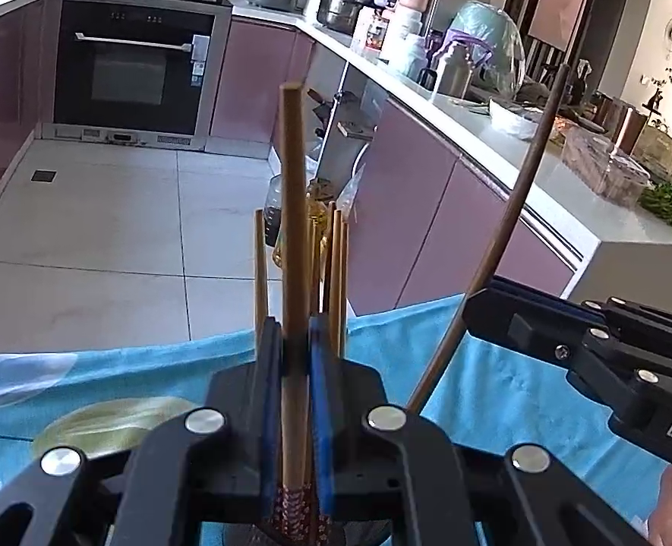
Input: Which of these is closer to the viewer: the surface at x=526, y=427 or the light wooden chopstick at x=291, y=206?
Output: light wooden chopstick at x=291, y=206
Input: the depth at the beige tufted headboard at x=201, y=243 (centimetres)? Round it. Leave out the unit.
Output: not in frame
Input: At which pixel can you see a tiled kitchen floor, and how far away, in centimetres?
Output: x=105, y=237, 158 cm
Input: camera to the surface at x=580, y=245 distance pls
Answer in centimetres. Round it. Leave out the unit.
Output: 69
